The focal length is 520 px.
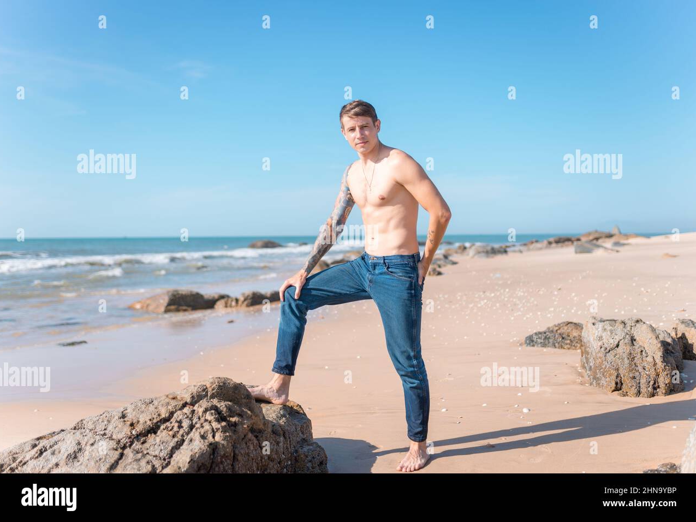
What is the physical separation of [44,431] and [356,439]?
9.15 ft

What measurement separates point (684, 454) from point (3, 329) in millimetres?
11210

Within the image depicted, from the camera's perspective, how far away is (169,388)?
6179 millimetres

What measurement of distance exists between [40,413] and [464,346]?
210 inches

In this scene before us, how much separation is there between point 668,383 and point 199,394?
4.38 meters

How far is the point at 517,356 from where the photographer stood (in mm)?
6723

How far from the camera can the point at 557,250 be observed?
1259 inches

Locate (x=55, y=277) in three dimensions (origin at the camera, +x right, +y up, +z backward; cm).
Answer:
(-1233, -70, -2196)

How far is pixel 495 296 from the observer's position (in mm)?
12471

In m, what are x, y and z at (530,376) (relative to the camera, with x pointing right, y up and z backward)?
(2.05, -1.29, -5.82)

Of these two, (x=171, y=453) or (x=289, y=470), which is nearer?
(x=171, y=453)

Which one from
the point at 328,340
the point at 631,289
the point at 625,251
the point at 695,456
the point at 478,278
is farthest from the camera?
the point at 625,251

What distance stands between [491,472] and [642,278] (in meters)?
11.0

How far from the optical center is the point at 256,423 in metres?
3.09

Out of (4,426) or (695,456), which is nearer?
(695,456)

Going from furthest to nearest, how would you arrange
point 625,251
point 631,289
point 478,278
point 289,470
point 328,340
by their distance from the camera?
point 625,251 → point 478,278 → point 631,289 → point 328,340 → point 289,470

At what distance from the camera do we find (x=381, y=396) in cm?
549

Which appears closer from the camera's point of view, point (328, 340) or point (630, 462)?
point (630, 462)

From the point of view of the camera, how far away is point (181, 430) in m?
2.85

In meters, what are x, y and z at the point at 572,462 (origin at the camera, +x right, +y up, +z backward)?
(1.56, -1.41, -3.62)

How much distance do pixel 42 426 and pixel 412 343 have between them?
358 cm

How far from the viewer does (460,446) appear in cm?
408

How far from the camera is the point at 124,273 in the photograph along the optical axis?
2369 centimetres
